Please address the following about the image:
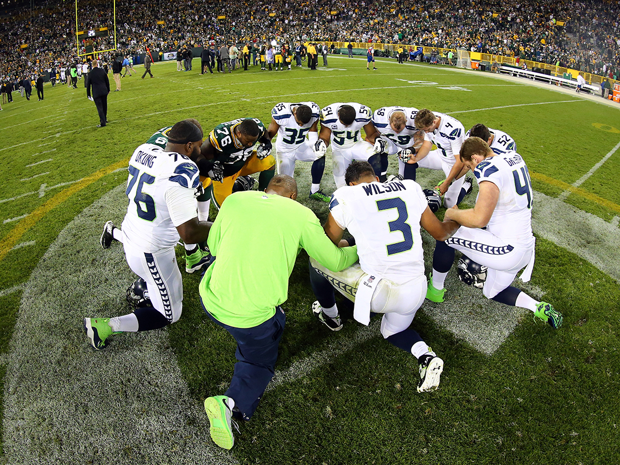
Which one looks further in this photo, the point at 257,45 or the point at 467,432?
the point at 257,45

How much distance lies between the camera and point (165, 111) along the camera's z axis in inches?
475

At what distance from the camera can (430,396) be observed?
310cm

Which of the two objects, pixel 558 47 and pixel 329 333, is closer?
pixel 329 333

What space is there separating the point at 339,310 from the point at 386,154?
10.8ft

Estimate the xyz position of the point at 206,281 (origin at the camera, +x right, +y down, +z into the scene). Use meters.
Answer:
(-0.75, 0.36, 2.78)

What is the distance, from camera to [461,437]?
2.81m

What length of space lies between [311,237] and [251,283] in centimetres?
52

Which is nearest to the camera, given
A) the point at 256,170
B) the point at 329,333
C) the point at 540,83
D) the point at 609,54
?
the point at 329,333

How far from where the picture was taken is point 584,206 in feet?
21.2

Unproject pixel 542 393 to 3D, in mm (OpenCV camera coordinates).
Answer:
(1840, 1275, 3153)

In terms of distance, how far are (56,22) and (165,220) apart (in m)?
51.8

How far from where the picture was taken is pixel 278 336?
2.76 metres

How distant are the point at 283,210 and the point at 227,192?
124 inches

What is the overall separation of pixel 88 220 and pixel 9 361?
276 cm

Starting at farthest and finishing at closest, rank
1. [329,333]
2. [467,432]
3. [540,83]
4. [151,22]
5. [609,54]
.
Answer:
[151,22], [609,54], [540,83], [329,333], [467,432]

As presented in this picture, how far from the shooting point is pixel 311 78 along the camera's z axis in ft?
57.9

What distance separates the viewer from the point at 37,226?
570cm

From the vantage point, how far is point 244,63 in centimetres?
2080

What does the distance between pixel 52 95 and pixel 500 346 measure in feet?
75.5

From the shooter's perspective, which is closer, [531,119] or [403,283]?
[403,283]

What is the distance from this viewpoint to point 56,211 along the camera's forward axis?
6.10 metres

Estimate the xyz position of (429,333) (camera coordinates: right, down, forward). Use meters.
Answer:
(1.13, 0.96, 3.72)
